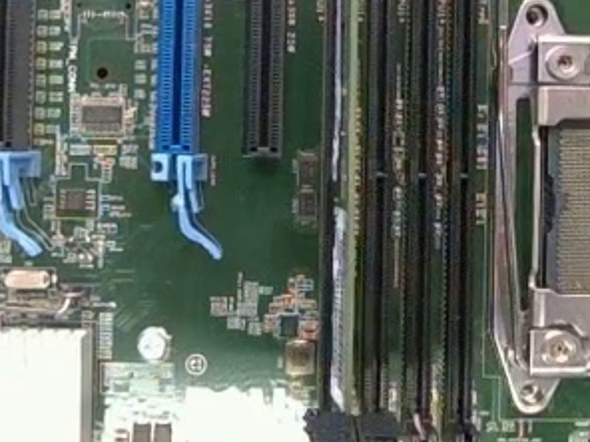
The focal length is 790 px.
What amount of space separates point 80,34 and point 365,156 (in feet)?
0.25

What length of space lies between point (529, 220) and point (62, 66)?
121 millimetres

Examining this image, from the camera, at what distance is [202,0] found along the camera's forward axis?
0.625ft

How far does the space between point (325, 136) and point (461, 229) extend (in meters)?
0.04

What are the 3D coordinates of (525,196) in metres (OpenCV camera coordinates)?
(0.057, -0.006, 0.194)

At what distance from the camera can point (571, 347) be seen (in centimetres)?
19.3

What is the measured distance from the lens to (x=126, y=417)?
0.20 m

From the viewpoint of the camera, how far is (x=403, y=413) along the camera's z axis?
19.6cm

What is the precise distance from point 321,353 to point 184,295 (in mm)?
37

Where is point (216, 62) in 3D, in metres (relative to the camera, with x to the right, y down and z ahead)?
(-0.019, -0.039, 0.192)

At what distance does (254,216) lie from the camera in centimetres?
19.5

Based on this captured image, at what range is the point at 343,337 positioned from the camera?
0.19 m

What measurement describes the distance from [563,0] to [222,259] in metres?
0.11

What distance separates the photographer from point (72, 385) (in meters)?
0.19

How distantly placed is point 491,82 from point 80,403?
125 mm

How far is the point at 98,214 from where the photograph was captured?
7.64 inches

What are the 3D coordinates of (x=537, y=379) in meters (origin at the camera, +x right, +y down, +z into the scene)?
(0.060, 0.039, 0.198)

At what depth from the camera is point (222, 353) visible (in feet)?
0.65
